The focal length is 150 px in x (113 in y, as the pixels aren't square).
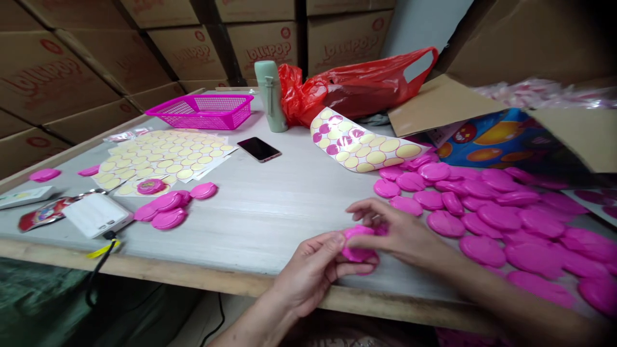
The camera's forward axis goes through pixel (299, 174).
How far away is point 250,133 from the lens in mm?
558

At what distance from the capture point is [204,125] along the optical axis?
0.59 m

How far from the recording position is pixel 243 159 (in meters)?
0.45

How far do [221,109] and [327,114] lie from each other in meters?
0.57

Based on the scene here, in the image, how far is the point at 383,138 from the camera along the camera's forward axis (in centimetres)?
35.4

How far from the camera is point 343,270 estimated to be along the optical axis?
0.20 metres

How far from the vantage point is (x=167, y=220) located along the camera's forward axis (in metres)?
0.30

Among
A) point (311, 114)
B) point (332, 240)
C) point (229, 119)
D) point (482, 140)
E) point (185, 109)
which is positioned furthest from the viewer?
point (185, 109)

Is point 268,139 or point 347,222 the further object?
point 268,139

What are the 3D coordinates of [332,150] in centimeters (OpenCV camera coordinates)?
(9.7, -9.3, 44.2)

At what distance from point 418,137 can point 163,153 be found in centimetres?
78.4

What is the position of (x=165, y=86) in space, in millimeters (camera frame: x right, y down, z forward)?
(-1051, -925, 1193)

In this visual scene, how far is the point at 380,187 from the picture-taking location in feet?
1.11

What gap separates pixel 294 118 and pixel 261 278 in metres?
0.55

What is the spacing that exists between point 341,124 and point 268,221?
392 millimetres

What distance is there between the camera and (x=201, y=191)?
347 millimetres

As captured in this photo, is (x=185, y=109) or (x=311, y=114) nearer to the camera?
(x=311, y=114)

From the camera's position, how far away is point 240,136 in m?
0.54

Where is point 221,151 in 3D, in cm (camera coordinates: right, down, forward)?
(-24.2, -9.7, 47.4)

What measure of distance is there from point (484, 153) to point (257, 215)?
539mm

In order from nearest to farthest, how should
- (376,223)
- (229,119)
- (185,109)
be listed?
(376,223)
(229,119)
(185,109)

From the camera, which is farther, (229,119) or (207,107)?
(207,107)

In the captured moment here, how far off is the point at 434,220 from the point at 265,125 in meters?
0.63
